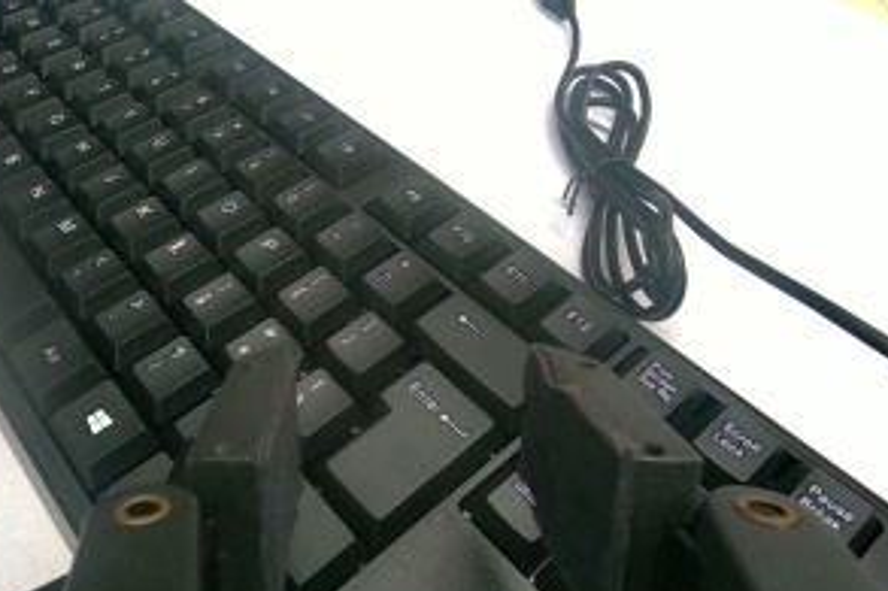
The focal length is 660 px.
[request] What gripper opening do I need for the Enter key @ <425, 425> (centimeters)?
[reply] Approx. 2.0 centimeters
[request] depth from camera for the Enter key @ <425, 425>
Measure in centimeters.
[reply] Approx. 13.9 centimeters
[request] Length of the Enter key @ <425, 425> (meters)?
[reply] Approx. 0.034 meters
